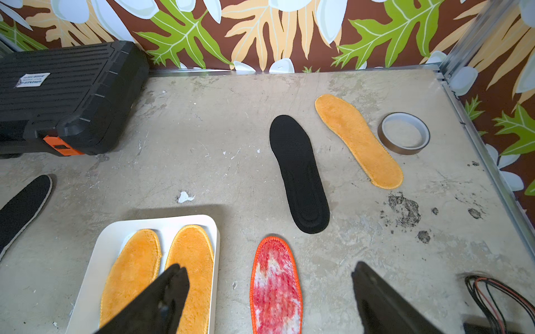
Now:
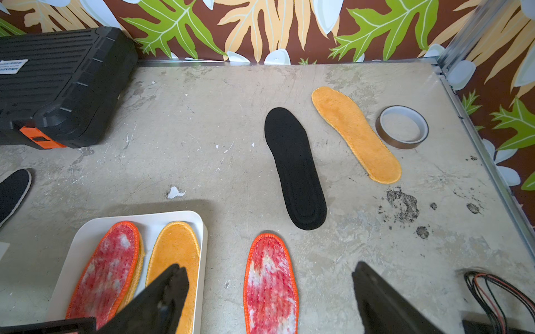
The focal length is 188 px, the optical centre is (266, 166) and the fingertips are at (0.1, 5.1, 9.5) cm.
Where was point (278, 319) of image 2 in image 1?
[283, 318]
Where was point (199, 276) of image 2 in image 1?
[213, 277]
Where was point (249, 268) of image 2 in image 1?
[255, 270]
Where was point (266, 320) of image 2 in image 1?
[272, 320]
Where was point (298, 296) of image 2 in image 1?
[302, 297]
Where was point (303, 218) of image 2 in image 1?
[307, 222]
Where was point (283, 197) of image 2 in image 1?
[288, 202]
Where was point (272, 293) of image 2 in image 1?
[277, 294]
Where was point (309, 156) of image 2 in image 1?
[312, 162]
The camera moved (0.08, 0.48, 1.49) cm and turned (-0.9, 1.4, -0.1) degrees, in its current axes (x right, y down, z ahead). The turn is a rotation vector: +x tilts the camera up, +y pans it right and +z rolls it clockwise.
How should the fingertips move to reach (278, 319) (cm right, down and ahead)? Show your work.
In image 1: (283, 318)
Lens distortion: small
With the camera's turn undone = (283, 318) rotated by (0.9, -1.4, 0.1) degrees = (278, 313)
Parallax in y = 313 - 319 = -6 px, too small to triangulate
Estimated depth: about 24.1 cm
Right of the camera: about 1.5 cm
Down from the camera: about 18.3 cm
Offset = (right, down, depth) - fingertips = (1.5, 18.3, 24.1) - (0.1, 5.1, 9.5) = (1.4, 13.2, 14.6) cm
Between the fingers? no
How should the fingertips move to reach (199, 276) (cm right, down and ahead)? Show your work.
In image 1: (213, 277)
Lens distortion: small
With the camera's turn undone = (213, 277) rotated by (0.9, -1.4, 0.1) degrees = (208, 274)
Parallax in x = 208 - 199 = 9 px, too small to triangulate
Estimated depth: about 25.6 cm
Right of the camera: about -9.1 cm
Down from the camera: about 14.0 cm
Offset = (right, down, depth) - fingertips = (-9.1, 14.0, 25.6) - (0.1, 5.1, 9.5) = (-9.2, 8.9, 16.1) cm
Between the fingers? no
